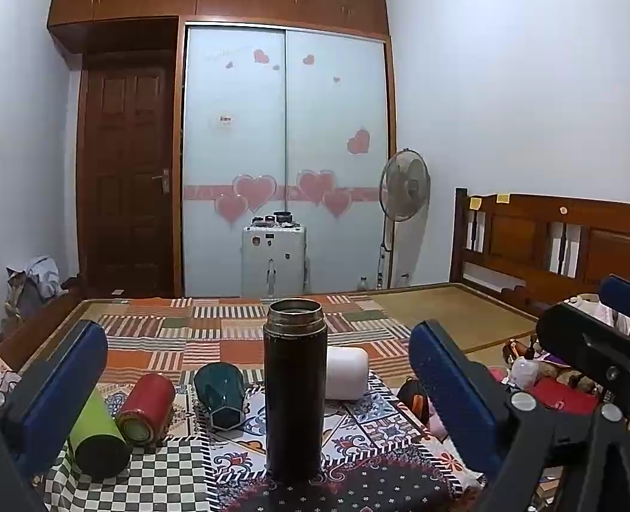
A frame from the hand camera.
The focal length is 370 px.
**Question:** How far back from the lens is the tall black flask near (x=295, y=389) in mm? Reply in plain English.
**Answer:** It's 336mm away.

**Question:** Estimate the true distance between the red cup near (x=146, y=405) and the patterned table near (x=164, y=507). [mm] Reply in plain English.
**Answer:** 146mm

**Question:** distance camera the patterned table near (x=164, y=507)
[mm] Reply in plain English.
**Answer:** That's 289mm.

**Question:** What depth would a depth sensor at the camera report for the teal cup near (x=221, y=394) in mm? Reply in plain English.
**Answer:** 448mm, roughly.

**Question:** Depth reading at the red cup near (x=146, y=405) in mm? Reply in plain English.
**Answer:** The depth is 399mm.

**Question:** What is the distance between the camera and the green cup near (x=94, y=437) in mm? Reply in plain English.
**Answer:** About 303mm from the camera.

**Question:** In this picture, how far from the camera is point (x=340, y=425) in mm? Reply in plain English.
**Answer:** Around 478mm.

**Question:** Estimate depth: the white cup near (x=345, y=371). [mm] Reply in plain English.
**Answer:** 515mm.

